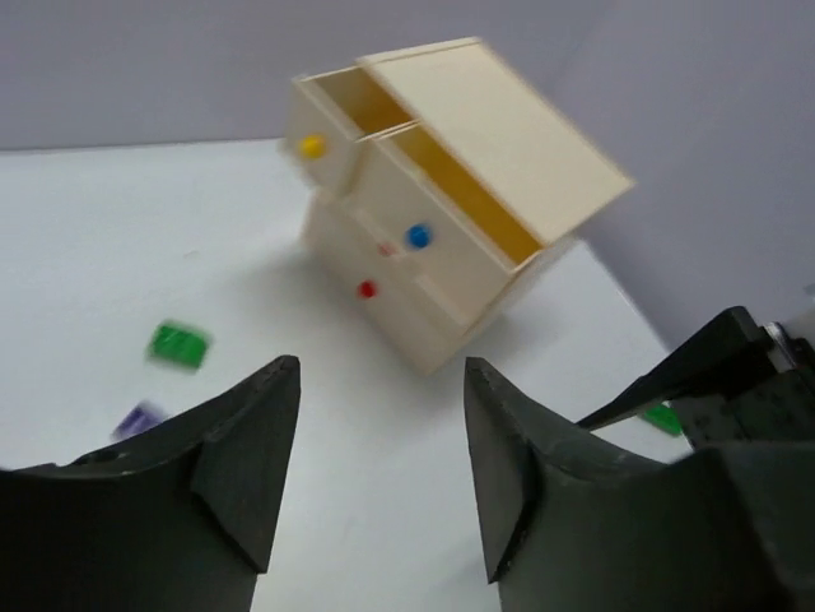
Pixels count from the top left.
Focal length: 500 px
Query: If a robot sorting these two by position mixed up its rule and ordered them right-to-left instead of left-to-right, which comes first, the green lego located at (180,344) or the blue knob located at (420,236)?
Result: the blue knob
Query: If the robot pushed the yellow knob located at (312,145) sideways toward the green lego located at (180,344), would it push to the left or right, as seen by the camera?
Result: left
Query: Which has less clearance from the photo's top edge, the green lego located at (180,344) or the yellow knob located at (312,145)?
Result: the yellow knob
